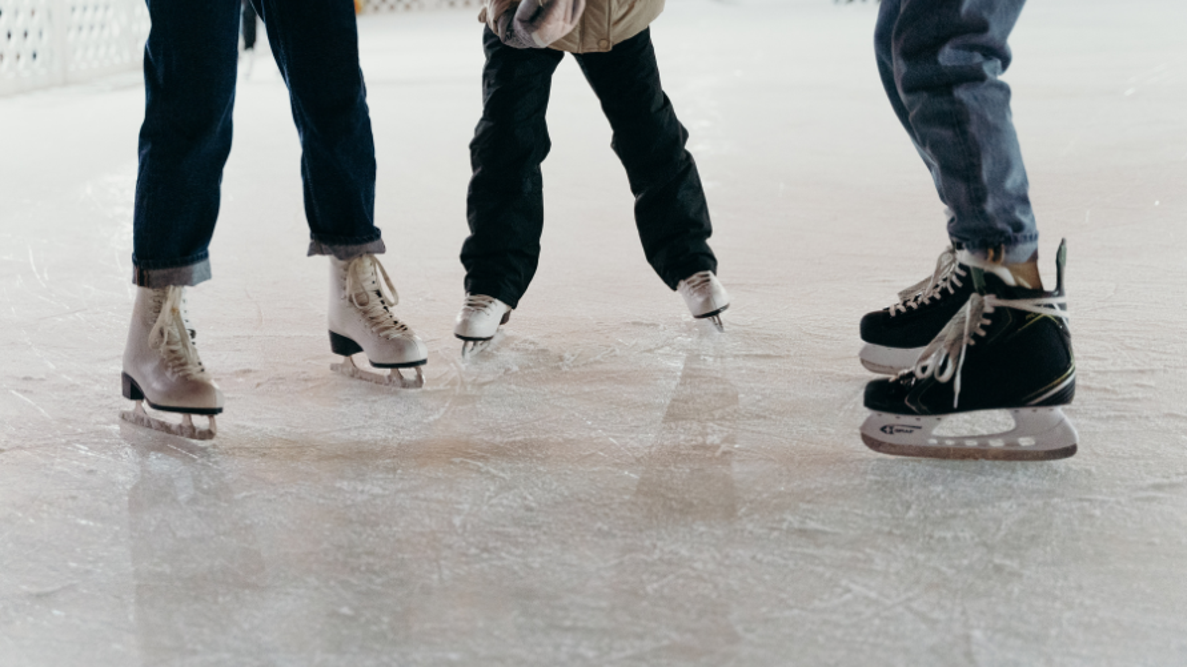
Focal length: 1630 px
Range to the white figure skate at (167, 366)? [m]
approximately 2.49 m
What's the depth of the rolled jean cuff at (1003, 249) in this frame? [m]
approximately 2.27 m
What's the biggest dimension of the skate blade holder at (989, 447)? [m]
approximately 0.30 m
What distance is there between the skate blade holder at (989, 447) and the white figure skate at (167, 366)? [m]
approximately 1.23 m
